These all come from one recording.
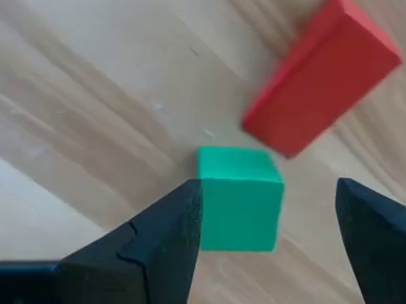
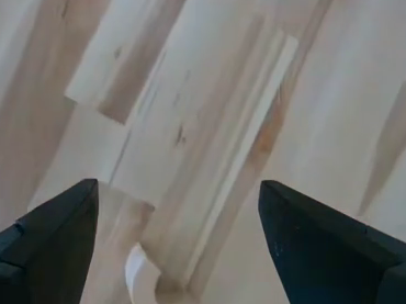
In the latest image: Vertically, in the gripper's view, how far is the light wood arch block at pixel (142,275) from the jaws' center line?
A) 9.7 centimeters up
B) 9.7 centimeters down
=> B
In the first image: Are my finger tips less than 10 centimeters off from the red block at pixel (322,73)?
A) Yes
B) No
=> A
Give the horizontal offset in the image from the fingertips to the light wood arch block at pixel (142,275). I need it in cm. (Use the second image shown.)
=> 1.7 centimeters left
